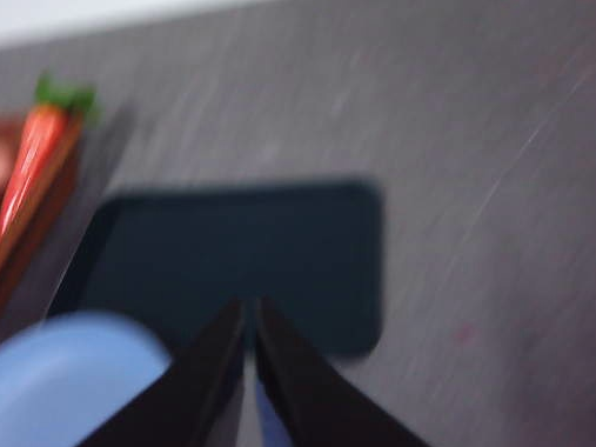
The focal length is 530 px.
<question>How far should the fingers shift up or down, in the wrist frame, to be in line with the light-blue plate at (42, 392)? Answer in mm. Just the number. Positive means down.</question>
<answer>212</answer>
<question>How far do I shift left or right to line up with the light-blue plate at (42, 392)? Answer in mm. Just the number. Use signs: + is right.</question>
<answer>-151</answer>
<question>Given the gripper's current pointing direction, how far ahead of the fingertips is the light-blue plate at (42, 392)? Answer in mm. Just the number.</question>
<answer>207</answer>
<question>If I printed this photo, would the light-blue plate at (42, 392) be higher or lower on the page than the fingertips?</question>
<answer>lower</answer>
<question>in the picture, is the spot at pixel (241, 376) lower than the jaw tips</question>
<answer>yes</answer>
